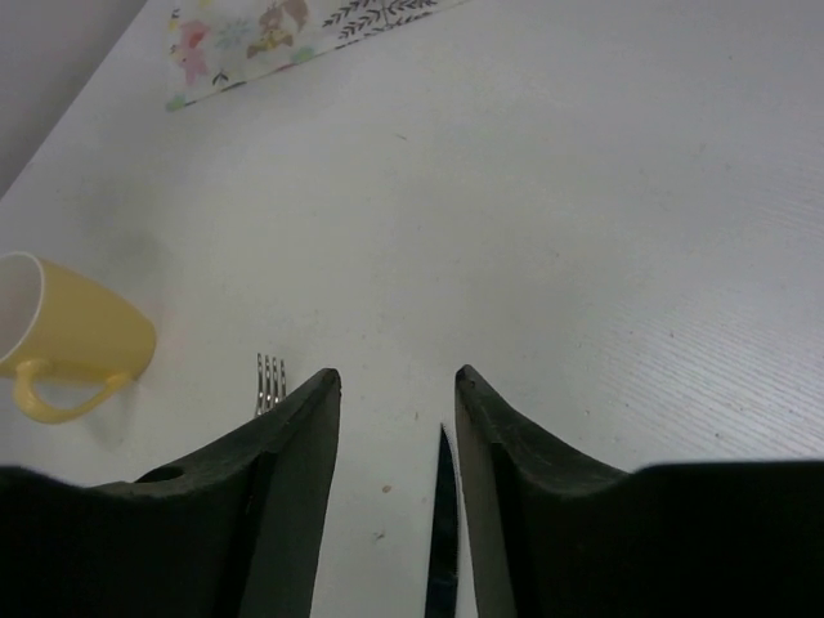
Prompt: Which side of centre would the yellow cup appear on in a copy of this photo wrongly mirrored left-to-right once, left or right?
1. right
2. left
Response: 1

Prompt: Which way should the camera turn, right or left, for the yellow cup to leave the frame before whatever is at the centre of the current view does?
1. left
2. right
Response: 2

